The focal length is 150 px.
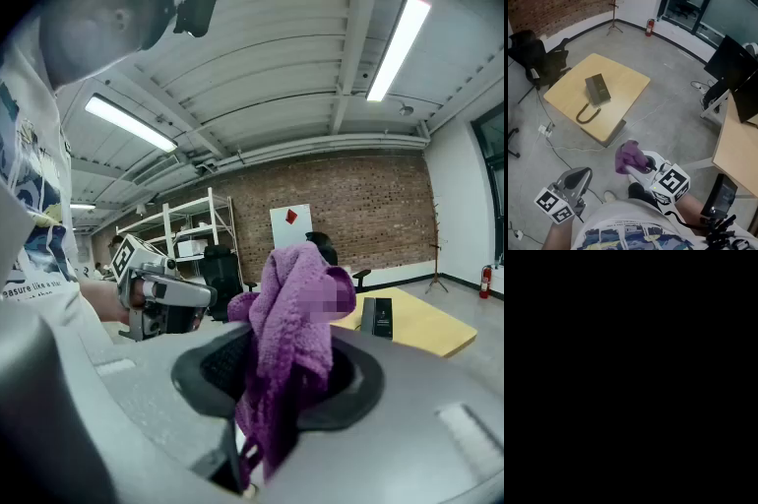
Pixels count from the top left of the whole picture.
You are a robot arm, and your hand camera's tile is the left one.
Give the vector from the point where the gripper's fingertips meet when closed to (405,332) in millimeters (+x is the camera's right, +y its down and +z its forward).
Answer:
(523, 251, 217)

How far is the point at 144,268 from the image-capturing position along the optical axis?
18.1 cm

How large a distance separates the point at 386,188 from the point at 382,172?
288mm

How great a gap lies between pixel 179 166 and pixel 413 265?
14.657 ft

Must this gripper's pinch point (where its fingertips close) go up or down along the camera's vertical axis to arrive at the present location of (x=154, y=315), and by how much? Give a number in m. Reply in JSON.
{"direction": "down", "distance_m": 0.030}

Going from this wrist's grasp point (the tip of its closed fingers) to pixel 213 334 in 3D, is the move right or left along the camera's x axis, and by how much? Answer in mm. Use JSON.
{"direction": "left", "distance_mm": 36}

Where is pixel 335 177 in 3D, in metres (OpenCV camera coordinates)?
(1.323, -1.233, 2.019)

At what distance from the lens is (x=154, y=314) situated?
174mm

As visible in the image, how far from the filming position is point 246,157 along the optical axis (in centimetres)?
211.3

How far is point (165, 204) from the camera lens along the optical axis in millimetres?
2418

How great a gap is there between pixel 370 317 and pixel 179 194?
3.67m

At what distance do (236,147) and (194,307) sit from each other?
115.00 inches

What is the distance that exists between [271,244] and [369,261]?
1.70m

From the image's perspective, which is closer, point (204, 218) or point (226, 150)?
point (226, 150)

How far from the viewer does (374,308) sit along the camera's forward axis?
0.43m

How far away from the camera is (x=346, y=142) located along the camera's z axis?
5.255 ft

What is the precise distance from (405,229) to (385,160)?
1.28 metres

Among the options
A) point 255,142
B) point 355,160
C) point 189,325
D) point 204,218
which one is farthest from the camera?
point 204,218

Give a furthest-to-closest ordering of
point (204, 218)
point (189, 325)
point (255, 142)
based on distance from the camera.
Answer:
point (204, 218) > point (255, 142) > point (189, 325)

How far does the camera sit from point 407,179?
1.55m

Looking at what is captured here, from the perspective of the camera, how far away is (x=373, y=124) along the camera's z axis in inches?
55.41

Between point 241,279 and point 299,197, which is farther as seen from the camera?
point 241,279

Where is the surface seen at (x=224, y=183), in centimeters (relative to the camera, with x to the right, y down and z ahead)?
(-56.0, -129.0, 269.4)

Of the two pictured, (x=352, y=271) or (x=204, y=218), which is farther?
(x=204, y=218)

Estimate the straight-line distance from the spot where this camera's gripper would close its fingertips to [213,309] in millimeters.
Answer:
1671

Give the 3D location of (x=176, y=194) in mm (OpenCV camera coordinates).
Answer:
(-1707, -1258, 3103)

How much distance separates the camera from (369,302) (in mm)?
465
